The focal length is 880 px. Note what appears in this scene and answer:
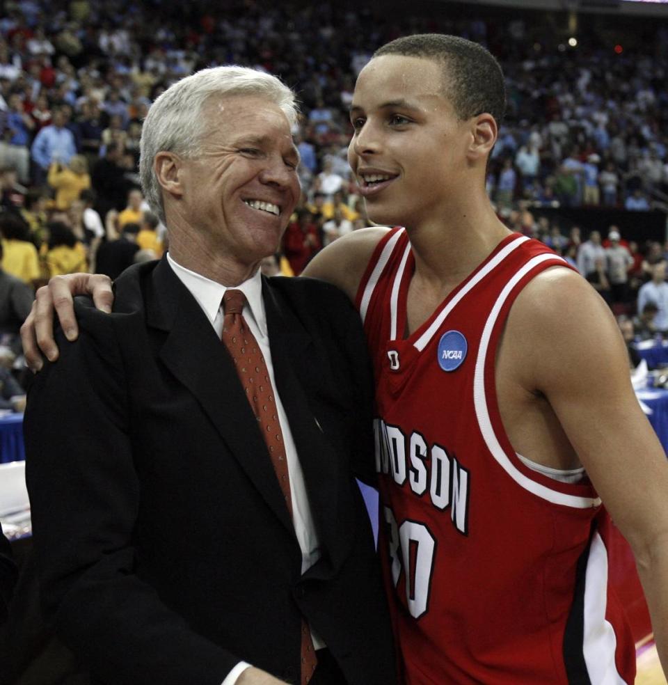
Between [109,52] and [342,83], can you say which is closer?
[109,52]

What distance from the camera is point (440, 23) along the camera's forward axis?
21.0 meters

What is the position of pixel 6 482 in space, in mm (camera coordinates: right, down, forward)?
(-945, 405, 2539)

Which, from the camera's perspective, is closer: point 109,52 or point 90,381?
point 90,381

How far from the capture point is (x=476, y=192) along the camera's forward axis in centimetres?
175

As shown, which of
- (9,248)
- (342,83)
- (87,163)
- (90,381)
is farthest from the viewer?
(342,83)

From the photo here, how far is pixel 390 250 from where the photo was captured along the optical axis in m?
1.92

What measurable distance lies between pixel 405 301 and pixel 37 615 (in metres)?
1.18

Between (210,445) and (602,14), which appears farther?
(602,14)

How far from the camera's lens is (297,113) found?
1.78 m

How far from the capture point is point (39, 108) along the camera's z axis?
10.1 m

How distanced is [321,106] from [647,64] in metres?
11.5

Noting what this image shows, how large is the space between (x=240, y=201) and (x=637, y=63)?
2349 centimetres

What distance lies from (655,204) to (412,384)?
1749 cm

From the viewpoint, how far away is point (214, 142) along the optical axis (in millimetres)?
1597

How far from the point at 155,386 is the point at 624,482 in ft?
2.58

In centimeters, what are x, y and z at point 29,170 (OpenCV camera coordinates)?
(-330, -186, 952)

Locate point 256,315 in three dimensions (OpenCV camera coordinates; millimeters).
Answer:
(-144, -50, 1636)

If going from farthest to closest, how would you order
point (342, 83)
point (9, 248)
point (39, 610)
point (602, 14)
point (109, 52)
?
point (602, 14) → point (342, 83) → point (109, 52) → point (9, 248) → point (39, 610)

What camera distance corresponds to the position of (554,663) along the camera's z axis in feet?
5.18

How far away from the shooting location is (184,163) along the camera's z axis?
162 centimetres

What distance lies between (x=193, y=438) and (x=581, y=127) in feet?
62.2

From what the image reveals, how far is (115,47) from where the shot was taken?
1319 cm
